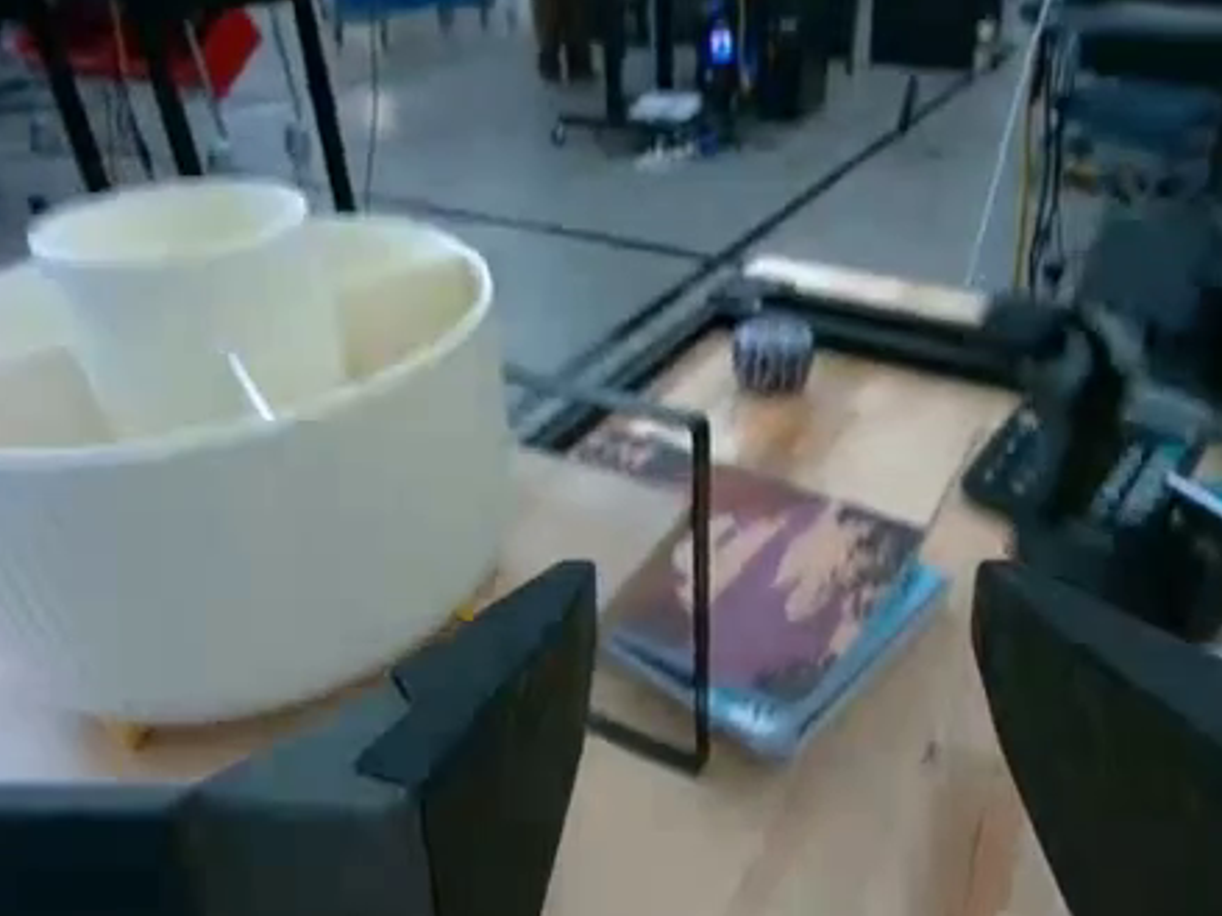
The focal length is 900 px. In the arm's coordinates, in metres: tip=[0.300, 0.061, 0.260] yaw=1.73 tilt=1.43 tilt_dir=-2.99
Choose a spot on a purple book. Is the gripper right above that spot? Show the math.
Purple book: at (811, 558)
Going straight down, the gripper lands: below the image
Error right in the image ≈ 0.056 m
Error up in the image ≈ 0.304 m
Image right, in the arm's axes = (cos(yaw), sin(yaw)) = (cos(1.73), sin(1.73)) = (-0.159, 0.987)
Image up, in the arm's axes = (-sin(yaw), cos(yaw)) = (-0.987, -0.159)
Move = error right × image right + error up × image up = 0.056 × (-0.159, 0.987) + 0.304 × (-0.987, -0.159) = (-0.309, 0.007) m
Goal = tip + move = (0.300, 0.061) + (-0.309, 0.007) = (-0.009, 0.068) m
Distance to move = √((-0.309)² + 0.007²) = 0.309 m
Lined up (within 0.02 m)? 0.309 ≥ 0.02, so no
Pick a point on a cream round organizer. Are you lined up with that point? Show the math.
Cream round organizer: at (204, 566)
Going straight down, the gripper lands: below the image
Error right in the image ≈ -0.116 m
Error up in the image ≈ 0.070 m
Image right, in the arm's axes = (cos(yaw), sin(yaw)) = (cos(1.73), sin(1.73)) = (-0.159, 0.987)
Image up, in the arm's axes = (-sin(yaw), cos(yaw)) = (-0.987, -0.159)
Move = error right × image right + error up × image up = -0.116 × (-0.159, 0.987) + 0.070 × (-0.987, -0.159) = (-0.051, -0.126) m
Goal = tip + move = (0.300, 0.061) + (-0.051, -0.126) = (0.249, -0.065) m
Distance to move = √((-0.051)² + (-0.126)²) = 0.136 m
Lined up (within 0.02 m)? 0.136 ≥ 0.02, so no
